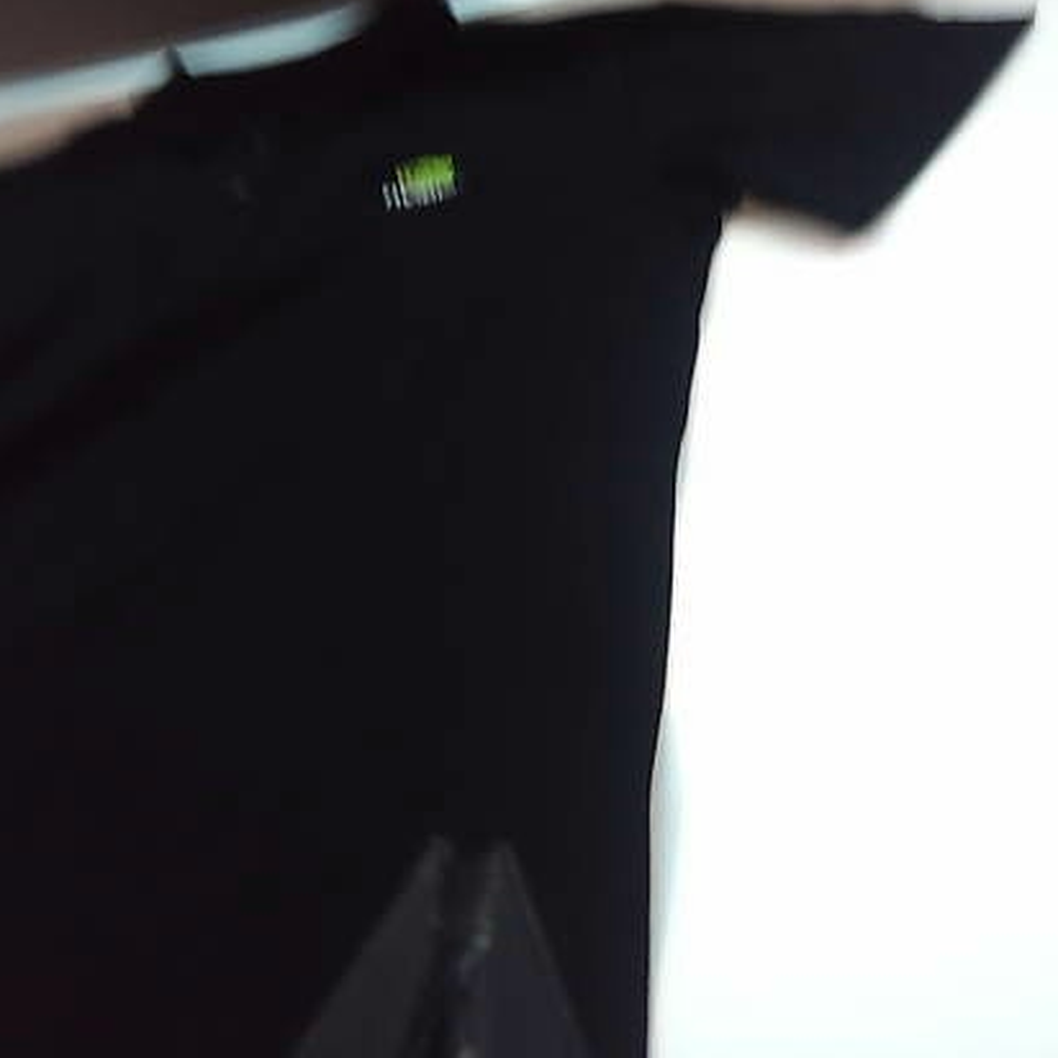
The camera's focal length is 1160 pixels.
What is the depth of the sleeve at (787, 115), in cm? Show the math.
Real size ≈ 14.1 cm
Edges: (650, 113), (958, 119)
Apparent size = √((958 - 650)² + (119 - 113)²) = 308 px
Distance = focal length × real size / apparent size = 1160 × 14.1 / 308 = 53.1 cm
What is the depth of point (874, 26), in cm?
55.7
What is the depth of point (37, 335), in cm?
52.5
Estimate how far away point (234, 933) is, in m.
0.302
